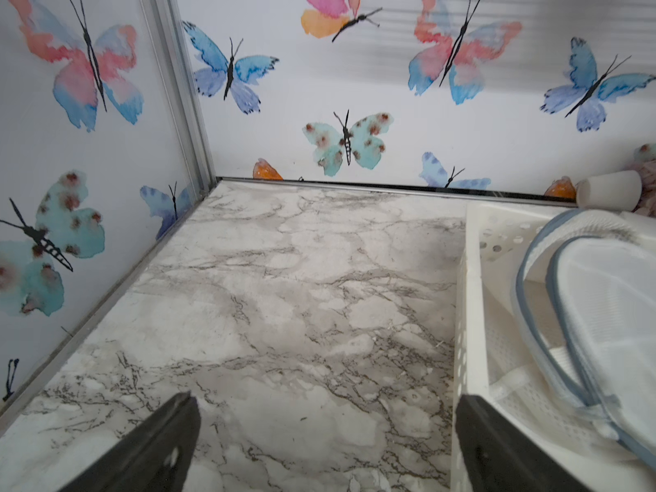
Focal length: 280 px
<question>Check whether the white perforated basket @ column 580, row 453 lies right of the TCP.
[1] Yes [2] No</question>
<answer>1</answer>
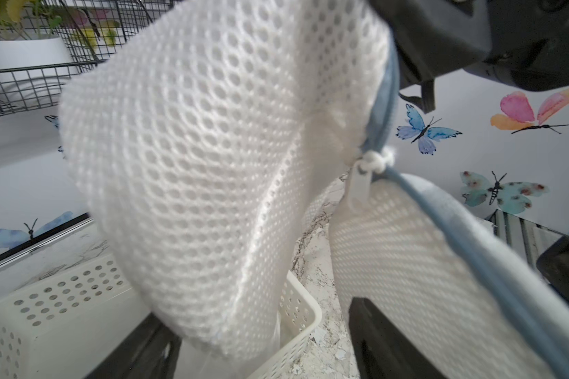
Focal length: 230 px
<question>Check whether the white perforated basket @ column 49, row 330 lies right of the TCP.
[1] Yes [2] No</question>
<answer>2</answer>
